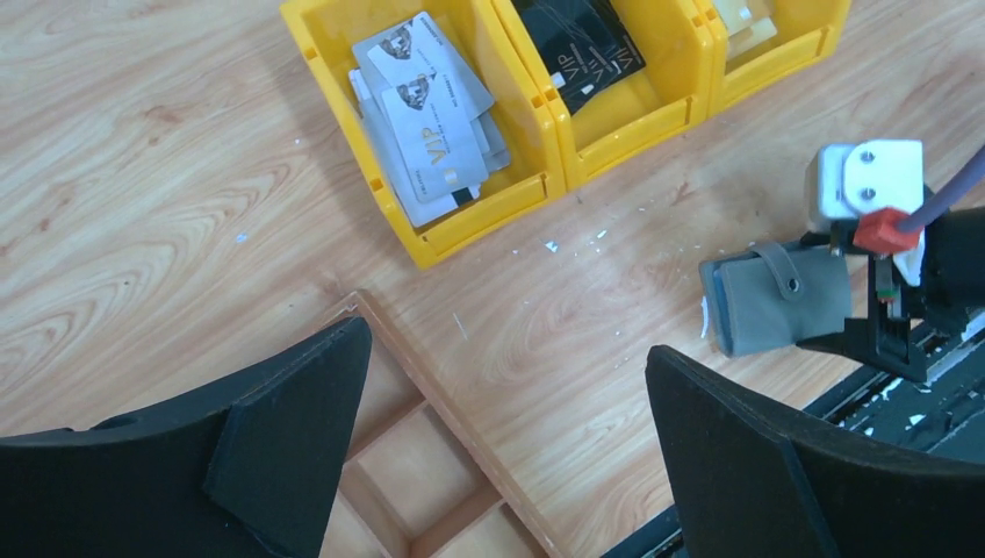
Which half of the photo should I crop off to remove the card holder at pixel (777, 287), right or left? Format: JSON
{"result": "right"}
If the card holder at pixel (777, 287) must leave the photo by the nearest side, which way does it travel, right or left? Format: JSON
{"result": "right"}
